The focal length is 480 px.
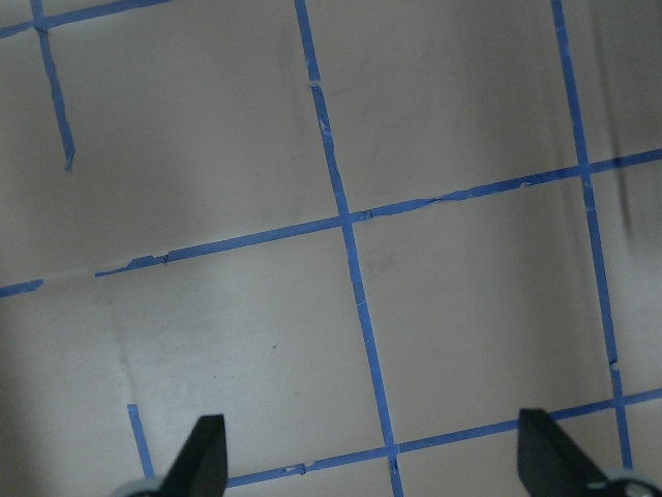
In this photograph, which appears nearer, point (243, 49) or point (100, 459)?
point (243, 49)

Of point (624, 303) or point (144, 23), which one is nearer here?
point (144, 23)

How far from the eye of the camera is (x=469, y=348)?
484 mm

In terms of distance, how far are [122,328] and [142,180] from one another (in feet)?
0.486

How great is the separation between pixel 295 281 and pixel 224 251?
75mm

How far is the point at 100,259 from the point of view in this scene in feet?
1.537

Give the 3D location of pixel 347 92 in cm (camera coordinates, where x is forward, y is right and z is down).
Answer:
(45.9, 1.0, -14.6)

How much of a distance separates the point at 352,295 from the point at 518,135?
226 mm

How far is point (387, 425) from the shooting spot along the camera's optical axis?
490 mm

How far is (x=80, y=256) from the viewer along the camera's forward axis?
1.535ft

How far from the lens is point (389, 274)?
18.72 inches

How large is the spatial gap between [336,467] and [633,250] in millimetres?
373

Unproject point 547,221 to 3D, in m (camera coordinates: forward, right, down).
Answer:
(0.473, 0.209, -0.024)

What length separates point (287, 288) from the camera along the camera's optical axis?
47.5 centimetres

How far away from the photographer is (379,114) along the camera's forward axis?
0.461m

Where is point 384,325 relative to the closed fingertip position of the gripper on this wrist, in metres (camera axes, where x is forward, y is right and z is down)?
(0.321, 0.037, 0.021)

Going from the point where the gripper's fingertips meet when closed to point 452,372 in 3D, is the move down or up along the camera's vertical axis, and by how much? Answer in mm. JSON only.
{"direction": "down", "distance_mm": 69}

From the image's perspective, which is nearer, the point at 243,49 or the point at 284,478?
the point at 243,49

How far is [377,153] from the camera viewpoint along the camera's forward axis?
464mm

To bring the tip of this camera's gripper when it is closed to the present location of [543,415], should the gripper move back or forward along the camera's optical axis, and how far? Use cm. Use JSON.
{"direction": "back", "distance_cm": 2.2}

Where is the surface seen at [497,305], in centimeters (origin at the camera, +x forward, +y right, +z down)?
(48.1, 16.1, 6.1)

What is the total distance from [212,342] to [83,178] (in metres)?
0.202

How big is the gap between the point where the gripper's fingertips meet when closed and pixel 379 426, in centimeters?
35.4

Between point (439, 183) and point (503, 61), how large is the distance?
13.1 cm

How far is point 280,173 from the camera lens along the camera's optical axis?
1.524ft
